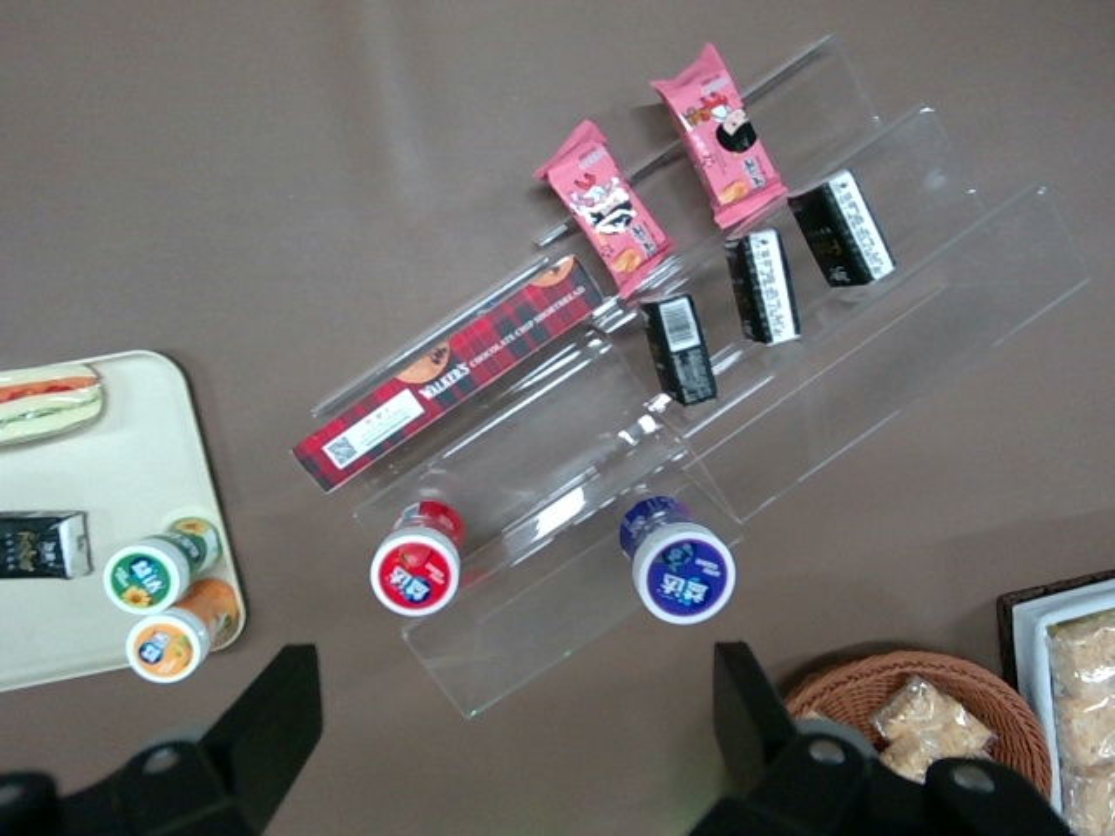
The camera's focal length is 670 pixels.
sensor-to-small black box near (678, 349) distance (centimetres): 43.6
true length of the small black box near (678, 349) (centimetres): 7.1
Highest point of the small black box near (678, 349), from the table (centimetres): 14.6
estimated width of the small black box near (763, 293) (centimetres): 3.9
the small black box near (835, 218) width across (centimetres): 4.8
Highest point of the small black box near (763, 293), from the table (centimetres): 14.5
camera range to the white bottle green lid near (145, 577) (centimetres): 49.4
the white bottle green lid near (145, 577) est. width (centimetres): 5.8
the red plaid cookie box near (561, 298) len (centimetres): 23.6
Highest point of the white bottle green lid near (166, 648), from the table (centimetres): 8.6
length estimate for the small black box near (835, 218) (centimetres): 7.1
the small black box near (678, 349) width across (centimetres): 3.6
